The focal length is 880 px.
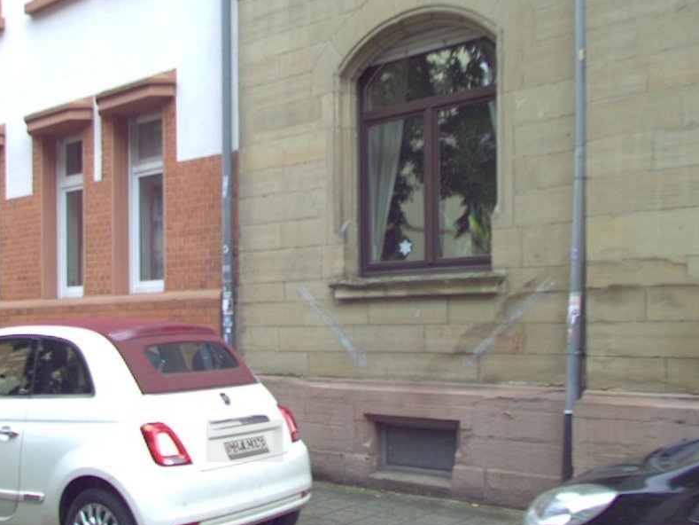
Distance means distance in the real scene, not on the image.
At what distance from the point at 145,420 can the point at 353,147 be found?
3.87 metres

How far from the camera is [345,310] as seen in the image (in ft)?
25.2

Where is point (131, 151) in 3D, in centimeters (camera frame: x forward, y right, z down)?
(990, -248, -123)

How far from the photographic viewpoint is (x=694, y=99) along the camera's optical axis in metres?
5.92

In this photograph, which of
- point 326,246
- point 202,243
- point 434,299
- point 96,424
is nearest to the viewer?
point 96,424

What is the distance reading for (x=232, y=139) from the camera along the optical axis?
8582mm

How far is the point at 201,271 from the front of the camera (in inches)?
345

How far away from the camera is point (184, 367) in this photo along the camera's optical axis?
5.04 metres

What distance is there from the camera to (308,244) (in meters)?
7.96

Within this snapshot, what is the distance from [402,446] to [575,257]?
6.87 ft

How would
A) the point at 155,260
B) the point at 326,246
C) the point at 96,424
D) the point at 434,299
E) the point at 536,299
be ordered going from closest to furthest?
the point at 96,424, the point at 536,299, the point at 434,299, the point at 326,246, the point at 155,260

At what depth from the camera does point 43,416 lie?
194 inches

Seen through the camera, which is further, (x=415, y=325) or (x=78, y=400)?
(x=415, y=325)

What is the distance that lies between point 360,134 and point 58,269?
4664 millimetres

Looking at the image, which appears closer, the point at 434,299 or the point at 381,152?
the point at 434,299

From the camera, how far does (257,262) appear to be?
27.3 ft

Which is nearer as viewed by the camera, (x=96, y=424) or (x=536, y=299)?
(x=96, y=424)

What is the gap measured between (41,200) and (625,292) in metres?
7.21

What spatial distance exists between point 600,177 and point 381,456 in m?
2.80

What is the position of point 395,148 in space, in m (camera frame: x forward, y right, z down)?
(8.24, 0.40, -1.00)

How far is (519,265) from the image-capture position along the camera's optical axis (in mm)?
6735

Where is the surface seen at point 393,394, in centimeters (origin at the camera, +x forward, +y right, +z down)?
(726, 35, 105)

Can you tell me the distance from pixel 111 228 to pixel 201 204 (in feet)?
4.89
